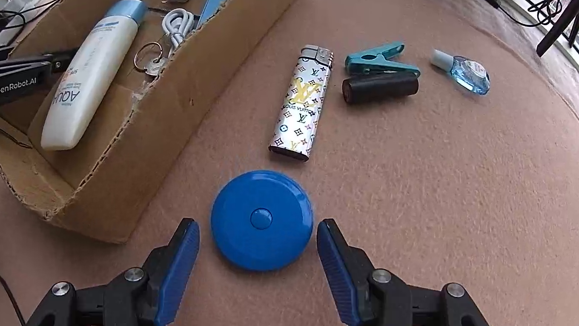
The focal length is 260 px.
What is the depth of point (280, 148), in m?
0.141
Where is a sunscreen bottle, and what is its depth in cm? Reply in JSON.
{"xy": [86, 80], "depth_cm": 14.2}
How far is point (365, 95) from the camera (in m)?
0.150
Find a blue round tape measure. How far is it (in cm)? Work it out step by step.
Location: (261, 214)
Edge pixels: (210, 220), (313, 220)
Apparent size = 313 - 210 = 103 px
Actual size: about 4.9 cm
Distance from the camera = focal length * actual size / apparent size = 260 * 4.9 / 103 = 12.4 cm
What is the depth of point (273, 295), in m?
0.118
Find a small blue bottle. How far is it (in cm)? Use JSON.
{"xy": [467, 72], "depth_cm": 14.8}
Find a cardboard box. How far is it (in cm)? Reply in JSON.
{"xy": [93, 190], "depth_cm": 8.8}
